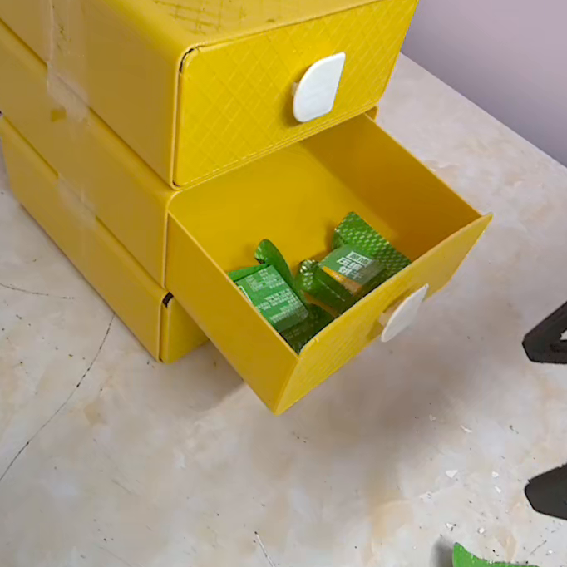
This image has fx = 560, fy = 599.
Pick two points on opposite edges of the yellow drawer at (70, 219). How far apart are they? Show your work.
True size ≈ 20.6 cm
Edges: (0, 140), (186, 352)
Size in pixels = √((186 − 0)² + (352 − 140)²) = 282 px
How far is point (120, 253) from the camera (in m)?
0.355
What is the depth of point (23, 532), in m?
0.321
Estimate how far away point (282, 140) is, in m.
0.326
